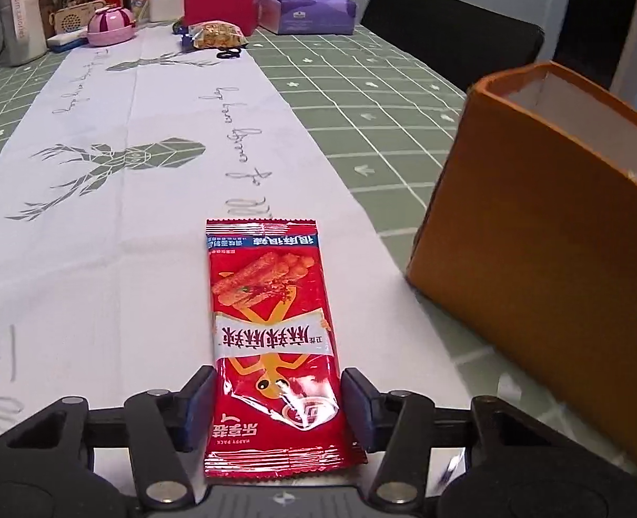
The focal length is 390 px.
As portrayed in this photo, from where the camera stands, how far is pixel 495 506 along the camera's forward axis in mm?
51

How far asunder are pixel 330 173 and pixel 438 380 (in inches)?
6.74

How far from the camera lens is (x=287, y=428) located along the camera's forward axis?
0.452 ft

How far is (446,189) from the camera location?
0.171 meters

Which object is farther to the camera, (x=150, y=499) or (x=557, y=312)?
(x=557, y=312)

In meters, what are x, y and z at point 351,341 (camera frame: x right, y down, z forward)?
(0.016, 0.040, 0.186)

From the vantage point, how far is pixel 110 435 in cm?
8.3

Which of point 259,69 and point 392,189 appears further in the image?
point 259,69

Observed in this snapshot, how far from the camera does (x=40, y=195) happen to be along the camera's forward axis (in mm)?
238

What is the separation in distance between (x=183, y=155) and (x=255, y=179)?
2.64 inches

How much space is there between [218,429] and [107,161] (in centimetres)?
23.9

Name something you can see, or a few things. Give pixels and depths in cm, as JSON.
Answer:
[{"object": "red snack packet", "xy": [271, 322], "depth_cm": 16.6}, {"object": "purple tissue pack", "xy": [308, 11], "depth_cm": 57.8}, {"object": "small snack bag", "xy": [218, 36], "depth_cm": 49.6}, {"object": "green grid cloth", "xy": [376, 107], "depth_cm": 39.3}, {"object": "white table runner", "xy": [81, 269], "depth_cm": 19.5}, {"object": "open orange box", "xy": [544, 259], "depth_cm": 15.1}]

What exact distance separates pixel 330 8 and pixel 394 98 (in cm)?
31.1

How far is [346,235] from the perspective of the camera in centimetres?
24.0

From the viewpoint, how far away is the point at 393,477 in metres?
0.064

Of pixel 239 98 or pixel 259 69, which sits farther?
pixel 259 69

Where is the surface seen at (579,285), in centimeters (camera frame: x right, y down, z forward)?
(11.4, 0.9, 14.2)

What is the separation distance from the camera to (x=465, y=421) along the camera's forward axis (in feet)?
0.298
